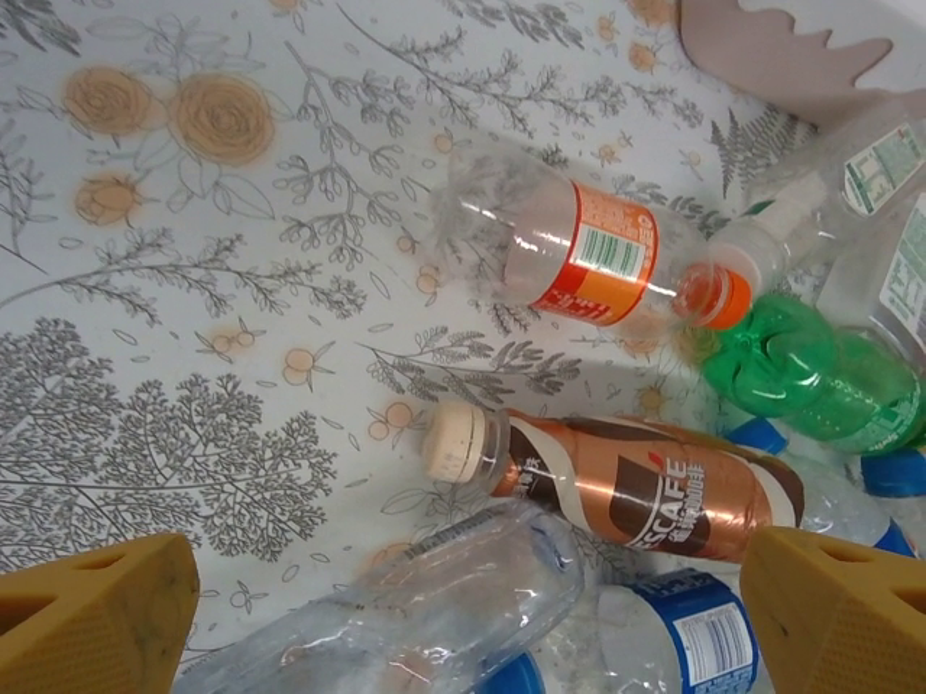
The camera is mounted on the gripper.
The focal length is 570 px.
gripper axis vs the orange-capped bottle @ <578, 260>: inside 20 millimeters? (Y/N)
N
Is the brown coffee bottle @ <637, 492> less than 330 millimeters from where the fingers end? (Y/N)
Y
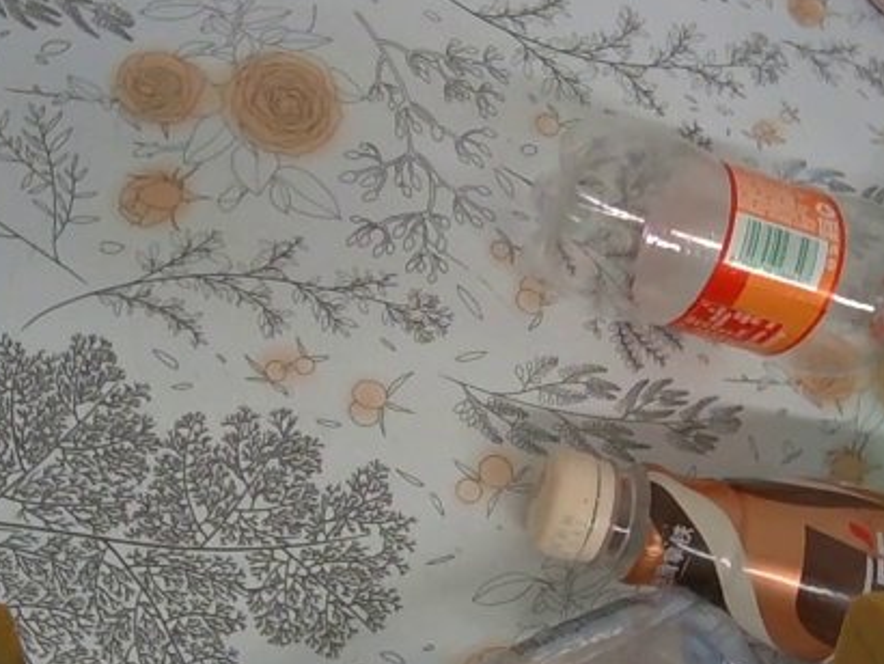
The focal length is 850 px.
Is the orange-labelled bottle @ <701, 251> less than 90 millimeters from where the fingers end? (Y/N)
N
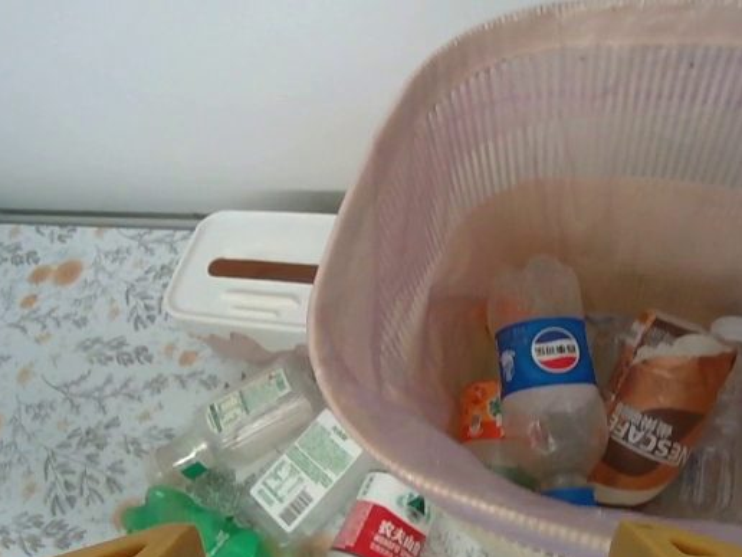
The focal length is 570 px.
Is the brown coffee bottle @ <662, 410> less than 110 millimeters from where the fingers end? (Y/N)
N
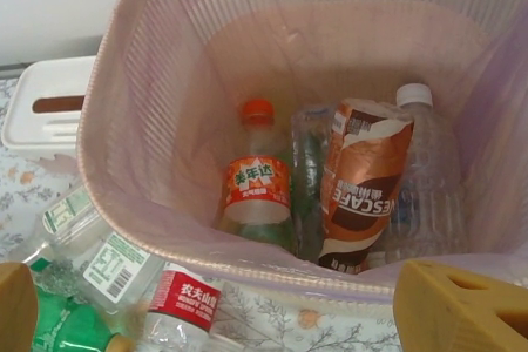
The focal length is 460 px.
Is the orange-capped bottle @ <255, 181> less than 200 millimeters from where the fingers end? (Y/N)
N
